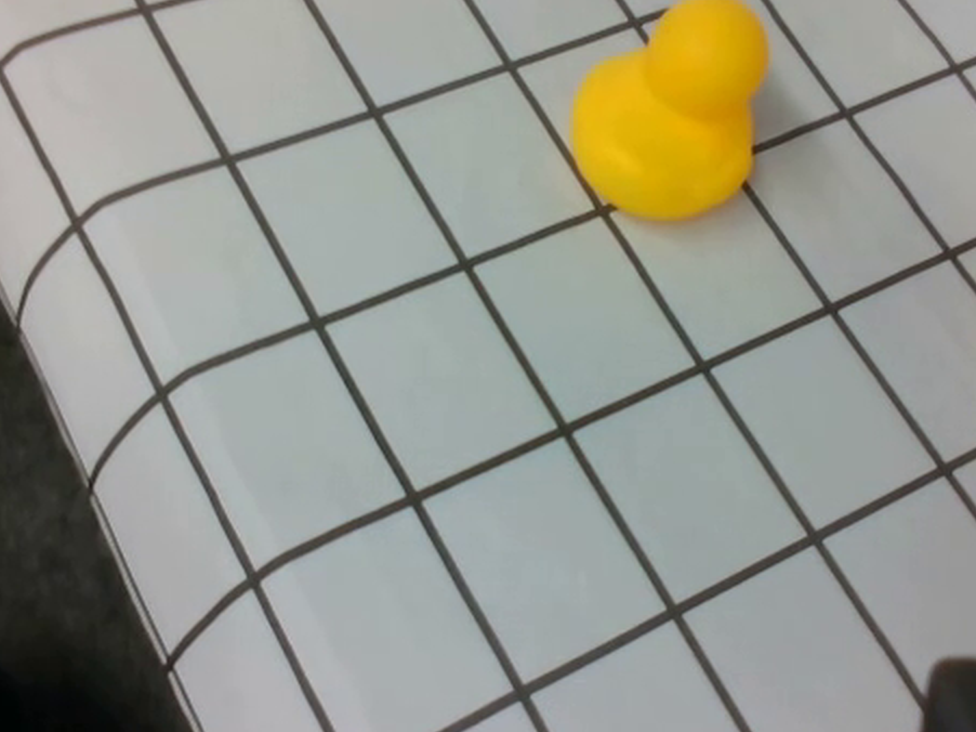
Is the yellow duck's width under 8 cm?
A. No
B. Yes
B
